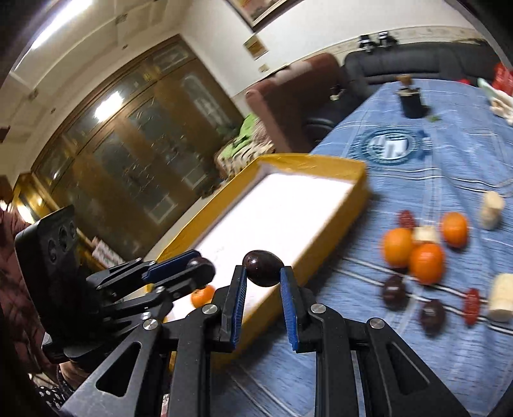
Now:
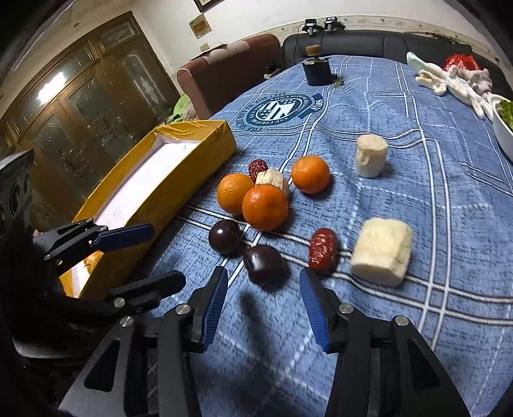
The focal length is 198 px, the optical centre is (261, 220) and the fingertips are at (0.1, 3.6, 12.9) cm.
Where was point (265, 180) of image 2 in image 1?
[426, 237]
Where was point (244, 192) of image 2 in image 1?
[408, 248]
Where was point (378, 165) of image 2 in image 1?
[497, 221]
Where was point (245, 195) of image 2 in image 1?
[411, 252]
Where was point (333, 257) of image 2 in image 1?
[478, 305]
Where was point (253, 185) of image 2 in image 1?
[411, 238]
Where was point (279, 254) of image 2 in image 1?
[441, 305]
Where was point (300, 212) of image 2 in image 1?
[449, 265]
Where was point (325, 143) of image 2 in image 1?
[453, 193]
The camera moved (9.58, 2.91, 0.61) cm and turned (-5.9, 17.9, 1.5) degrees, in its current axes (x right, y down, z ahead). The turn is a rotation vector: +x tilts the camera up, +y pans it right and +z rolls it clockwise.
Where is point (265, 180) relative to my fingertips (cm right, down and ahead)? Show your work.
In image 1: (426, 237)
Lens distortion: too large to triangulate
Depth ≈ 15.8 cm
Right of the camera = (x - centre x) × depth / focal length = (265 - 261) × 15.8 / 198 = 0.3 cm
Down from the camera = (y - centre y) × depth / focal length = (180 - 220) × 15.8 / 198 = -3.2 cm
From the fingertips = (right, down, depth) - fingertips = (0.3, -3.2, 15.8) - (0.1, 3.6, 12.9) = (0.2, -6.8, 2.9) cm
Would closing now pinch that exact spot? no
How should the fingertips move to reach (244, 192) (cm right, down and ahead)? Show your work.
In image 1: (408, 248)
Lens distortion: too large to triangulate
Depth ≈ 15.8 cm
Right of the camera = (x - centre x) × depth / focal length = (244 - 261) × 15.8 / 198 = -1.4 cm
Down from the camera = (y - centre y) × depth / focal length = (192 - 220) × 15.8 / 198 = -2.2 cm
From the fingertips = (right, down, depth) - fingertips = (-1.4, -2.2, 15.8) - (0.1, 3.6, 12.9) = (-1.5, -5.8, 2.9) cm
Would closing now pinch that exact spot? no
